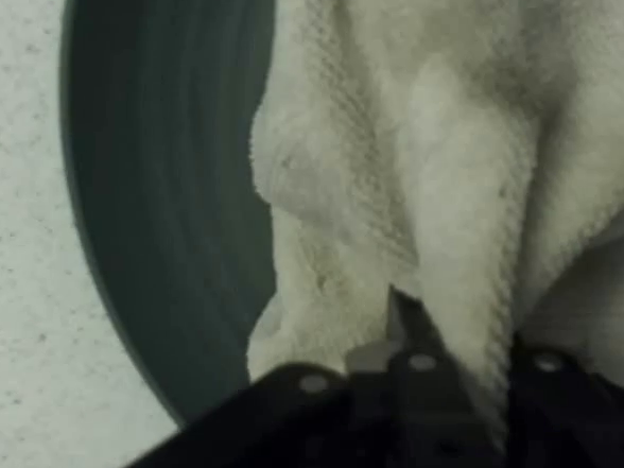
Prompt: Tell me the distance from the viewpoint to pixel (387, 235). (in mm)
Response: It's roughly 157 mm from the lens.

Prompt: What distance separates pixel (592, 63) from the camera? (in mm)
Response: 159 mm.

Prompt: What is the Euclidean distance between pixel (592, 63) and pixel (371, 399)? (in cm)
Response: Looks like 8.4 cm.

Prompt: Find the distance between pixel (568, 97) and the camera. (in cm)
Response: Pixel (568, 97) sits about 15.8 cm away.

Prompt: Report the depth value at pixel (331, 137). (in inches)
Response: It's 6.2 in away.

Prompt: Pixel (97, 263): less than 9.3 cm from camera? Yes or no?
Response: no

